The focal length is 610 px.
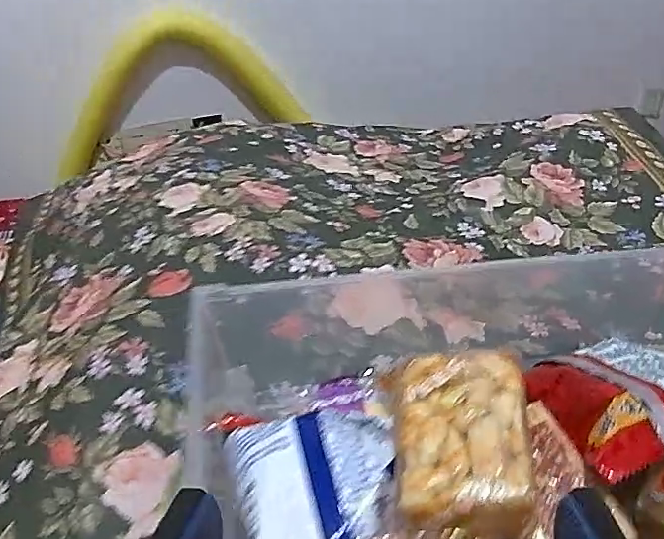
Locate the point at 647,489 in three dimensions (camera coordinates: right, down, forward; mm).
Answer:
(120, 82, 199)

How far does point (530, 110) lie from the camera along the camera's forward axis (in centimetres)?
151.8

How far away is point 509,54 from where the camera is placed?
4.615ft

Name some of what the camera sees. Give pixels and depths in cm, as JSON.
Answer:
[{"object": "golden cracker pack", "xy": [465, 460], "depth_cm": 18.4}, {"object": "yellow tube", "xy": [177, 28], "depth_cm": 119.7}, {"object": "blue-and-white bag", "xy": [312, 504], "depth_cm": 19.7}, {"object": "red snack bag", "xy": [648, 410], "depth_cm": 21.2}]

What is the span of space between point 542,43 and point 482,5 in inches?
7.96

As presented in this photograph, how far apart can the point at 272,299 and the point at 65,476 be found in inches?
5.57

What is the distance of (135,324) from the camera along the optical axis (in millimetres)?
359

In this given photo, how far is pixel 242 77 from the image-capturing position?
51.33 inches

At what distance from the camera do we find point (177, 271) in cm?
39.7

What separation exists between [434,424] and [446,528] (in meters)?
0.036

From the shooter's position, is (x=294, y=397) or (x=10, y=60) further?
(x=10, y=60)

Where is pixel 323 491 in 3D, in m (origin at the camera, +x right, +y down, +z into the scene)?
(-0.004, 0.076, 0.201)

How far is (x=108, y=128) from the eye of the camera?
1.307 meters

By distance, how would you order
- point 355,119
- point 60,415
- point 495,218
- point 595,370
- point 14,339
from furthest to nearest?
point 355,119 → point 495,218 → point 14,339 → point 60,415 → point 595,370

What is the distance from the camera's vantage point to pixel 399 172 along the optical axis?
0.613 metres

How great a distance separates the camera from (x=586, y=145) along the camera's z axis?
1.812 feet

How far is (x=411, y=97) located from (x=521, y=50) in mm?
306

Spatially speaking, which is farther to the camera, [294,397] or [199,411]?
[294,397]
